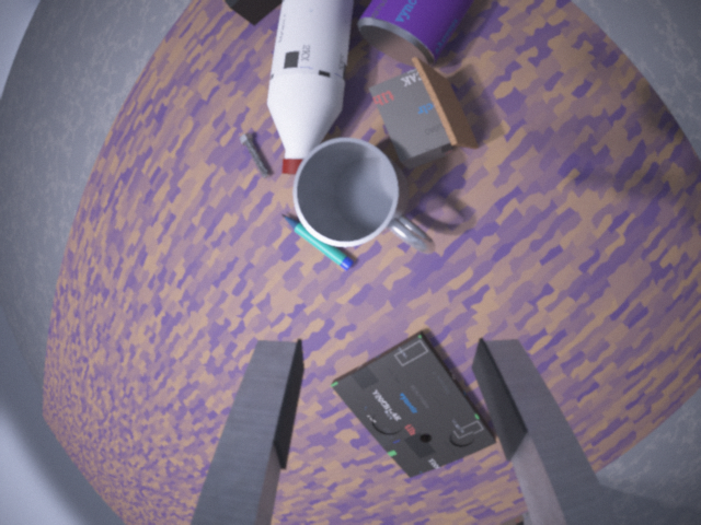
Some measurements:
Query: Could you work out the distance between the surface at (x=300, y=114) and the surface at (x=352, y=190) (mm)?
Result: Roughly 89 mm
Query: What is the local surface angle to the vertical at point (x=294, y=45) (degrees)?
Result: Roughly 89 degrees
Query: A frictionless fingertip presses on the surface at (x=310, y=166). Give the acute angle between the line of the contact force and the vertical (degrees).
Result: Roughly 89 degrees
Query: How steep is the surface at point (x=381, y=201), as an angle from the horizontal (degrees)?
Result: Roughly 0 degrees
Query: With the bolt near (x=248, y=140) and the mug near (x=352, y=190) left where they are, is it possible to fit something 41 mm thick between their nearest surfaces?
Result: Yep
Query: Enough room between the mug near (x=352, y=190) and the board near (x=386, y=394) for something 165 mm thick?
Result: Nope
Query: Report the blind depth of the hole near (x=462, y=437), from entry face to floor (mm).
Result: Roughly 4 mm
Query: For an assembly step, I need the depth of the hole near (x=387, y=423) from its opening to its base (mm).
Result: Roughly 3 mm
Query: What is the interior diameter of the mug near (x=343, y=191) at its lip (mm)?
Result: Roughly 71 mm
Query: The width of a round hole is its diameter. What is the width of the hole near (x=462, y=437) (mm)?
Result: Roughly 28 mm
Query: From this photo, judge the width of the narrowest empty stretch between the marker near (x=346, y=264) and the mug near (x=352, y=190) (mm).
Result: Roughly 24 mm
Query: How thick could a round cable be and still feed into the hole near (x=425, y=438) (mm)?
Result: Roughly 14 mm
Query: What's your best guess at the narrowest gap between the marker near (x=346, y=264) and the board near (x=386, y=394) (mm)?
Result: Roughly 90 mm
